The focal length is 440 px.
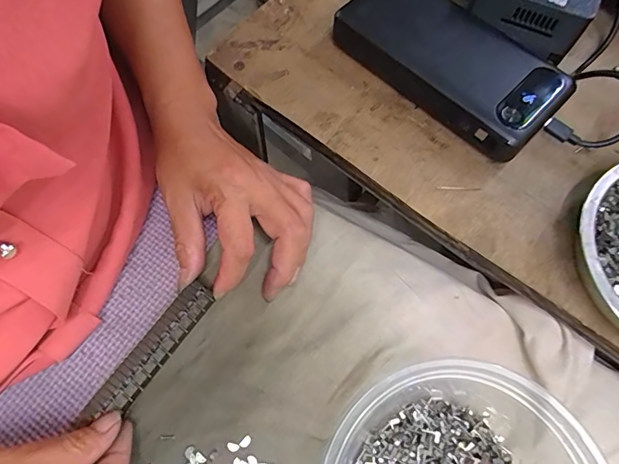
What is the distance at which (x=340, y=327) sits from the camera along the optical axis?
0.897 feet

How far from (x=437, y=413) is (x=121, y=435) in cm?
17.5

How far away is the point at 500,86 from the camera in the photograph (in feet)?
0.920

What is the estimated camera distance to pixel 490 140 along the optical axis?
0.277m

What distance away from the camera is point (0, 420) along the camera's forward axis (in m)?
0.253

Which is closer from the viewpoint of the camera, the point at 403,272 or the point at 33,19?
the point at 33,19

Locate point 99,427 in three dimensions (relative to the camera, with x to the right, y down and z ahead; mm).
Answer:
(-112, 104, 230)

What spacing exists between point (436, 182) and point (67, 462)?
25.6 centimetres

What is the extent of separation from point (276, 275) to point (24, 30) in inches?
6.62

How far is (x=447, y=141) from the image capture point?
29.7cm

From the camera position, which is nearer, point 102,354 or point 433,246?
point 102,354

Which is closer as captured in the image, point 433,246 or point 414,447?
point 414,447

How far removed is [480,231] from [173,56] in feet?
0.761

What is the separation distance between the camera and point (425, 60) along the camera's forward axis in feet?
0.952

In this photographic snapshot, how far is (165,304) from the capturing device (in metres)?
0.279

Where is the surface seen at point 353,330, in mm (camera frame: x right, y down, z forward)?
(27, 61, 272)

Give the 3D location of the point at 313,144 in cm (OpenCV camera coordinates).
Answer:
(0.3, -6.1, 30.2)

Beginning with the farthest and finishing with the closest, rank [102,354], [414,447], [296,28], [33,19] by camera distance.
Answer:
1. [296,28]
2. [102,354]
3. [414,447]
4. [33,19]

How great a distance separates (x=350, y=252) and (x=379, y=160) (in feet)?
0.213

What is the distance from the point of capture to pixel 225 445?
24.8 centimetres

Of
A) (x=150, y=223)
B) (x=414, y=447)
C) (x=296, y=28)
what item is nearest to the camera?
(x=414, y=447)

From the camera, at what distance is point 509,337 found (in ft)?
0.917
